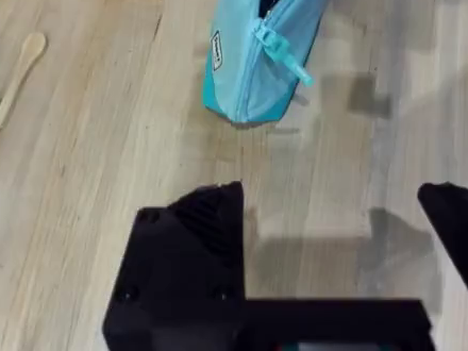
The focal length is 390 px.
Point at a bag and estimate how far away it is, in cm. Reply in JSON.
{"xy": [261, 46], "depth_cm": 28.8}
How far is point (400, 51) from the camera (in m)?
0.371
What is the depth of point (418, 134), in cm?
34.8
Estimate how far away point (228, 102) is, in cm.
32.8
